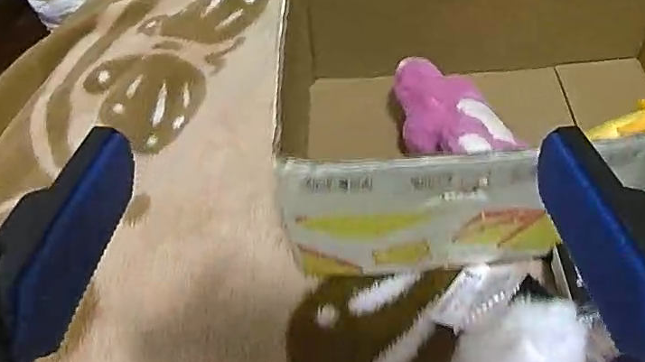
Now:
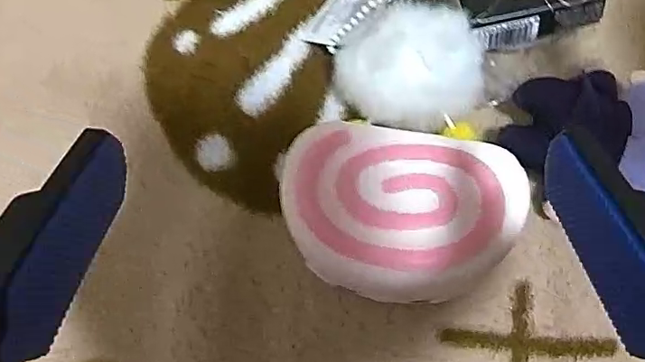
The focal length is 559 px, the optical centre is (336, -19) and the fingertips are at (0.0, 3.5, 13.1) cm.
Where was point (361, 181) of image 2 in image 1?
out of view
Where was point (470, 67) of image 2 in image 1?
[575, 350]
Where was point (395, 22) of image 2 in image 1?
[515, 318]
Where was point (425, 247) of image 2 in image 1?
out of view
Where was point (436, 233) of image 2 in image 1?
out of view
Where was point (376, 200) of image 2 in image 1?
out of view
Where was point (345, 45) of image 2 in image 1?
[469, 331]
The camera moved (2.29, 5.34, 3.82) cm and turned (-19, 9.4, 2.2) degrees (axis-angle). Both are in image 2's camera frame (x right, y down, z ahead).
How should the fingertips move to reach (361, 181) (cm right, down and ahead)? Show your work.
Match in image 1: out of view, so can't triangulate
Depth by eye ~ 16.5 cm
Right of the camera ~ 0.8 cm
Down from the camera ~ 6.2 cm
From the fingertips = (right, down, depth) - fingertips = (0.8, 6.2, 16.5) - (0.0, 3.5, 13.1) = (0.8, 2.7, 3.4) cm
Is that point where the fingertips would close? no
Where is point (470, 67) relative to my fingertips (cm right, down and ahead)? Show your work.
Match in image 1: (575, 350)
Lens distortion: too large to triangulate
Depth by eye ~ 20.9 cm
Right of the camera = (x - centre x) * depth / focal length = (470 - 336) * 20.9 / 559 = 5.0 cm
Down from the camera = (y - centre y) * depth / focal length = (67 - (-19)) * 20.9 / 559 = 3.2 cm
From the fingertips = (right, down, depth) - fingertips = (5.0, 3.2, 20.9) - (0.0, 3.5, 13.1) = (5.0, -0.3, 7.8) cm
Is that point where the fingertips would close? no
